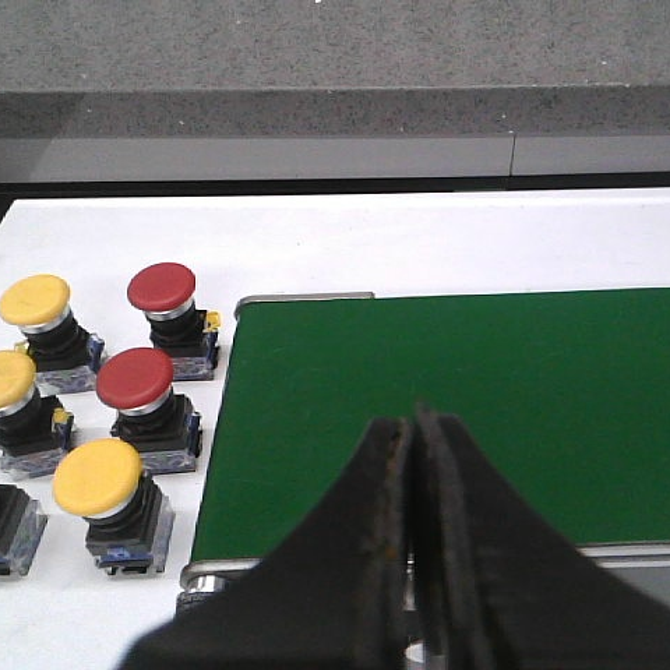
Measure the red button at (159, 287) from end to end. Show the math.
Physical size ≈ 3.7 cm
Edge pixels: (129, 287), (194, 287)
Size in pixels = 194 - 129 = 65 px
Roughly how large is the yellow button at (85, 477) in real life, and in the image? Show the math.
Physical size ≈ 3.6 cm
Edge pixels: (55, 477), (138, 477)
Size in pixels = 138 - 55 = 83 px
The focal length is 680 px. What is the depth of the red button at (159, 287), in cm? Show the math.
Distance from the camera = focal length · physical size / size in pixels = 680 · 3.7 / 65 = 38.7 cm
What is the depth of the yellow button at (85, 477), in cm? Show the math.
Distance from the camera = focal length · physical size / size in pixels = 680 · 3.6 / 83 = 29.5 cm
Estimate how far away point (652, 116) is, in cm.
51.7
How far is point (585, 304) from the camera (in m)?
0.38
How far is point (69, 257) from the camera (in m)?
0.52
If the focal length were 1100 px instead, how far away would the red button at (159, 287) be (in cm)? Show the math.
Distance from the camera = focal length · physical size / size in pixels = 1100 · 3.7 / 65 = 62.6 cm
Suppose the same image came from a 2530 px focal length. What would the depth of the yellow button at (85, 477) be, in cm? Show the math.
Distance from the camera = focal length · physical size / size in pixels = 2530 · 3.6 / 83 = 109.7 cm
